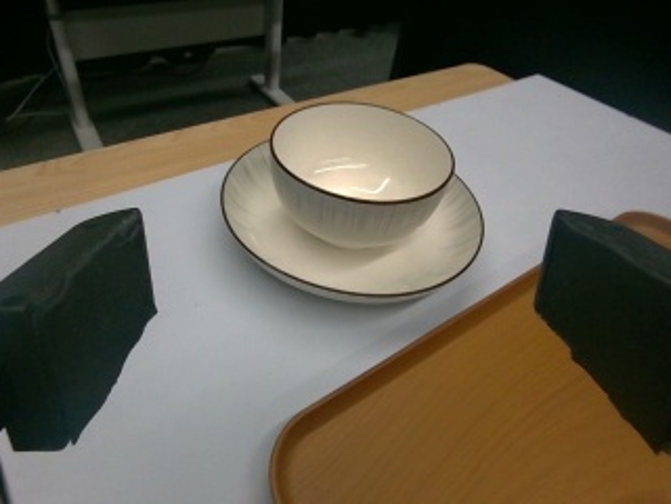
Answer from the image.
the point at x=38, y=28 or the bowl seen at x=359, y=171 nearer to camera the bowl seen at x=359, y=171
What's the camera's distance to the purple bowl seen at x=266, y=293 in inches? not in frame
